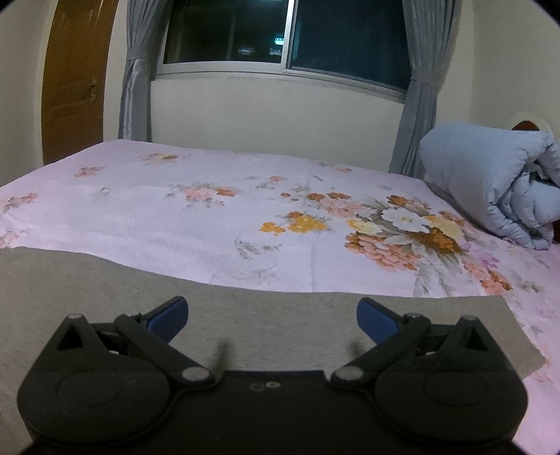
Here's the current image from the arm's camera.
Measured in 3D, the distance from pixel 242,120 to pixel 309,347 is 1.388 m.
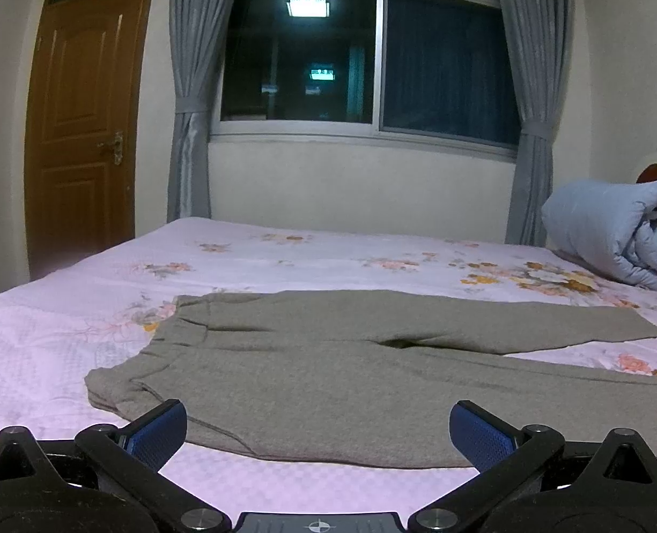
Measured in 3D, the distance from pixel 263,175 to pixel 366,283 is 1.269 m.
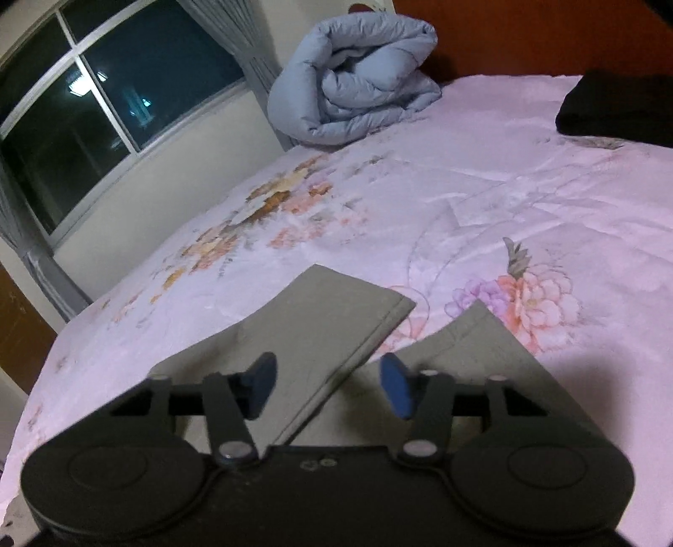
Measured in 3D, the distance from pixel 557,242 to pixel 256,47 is 1.670 m.
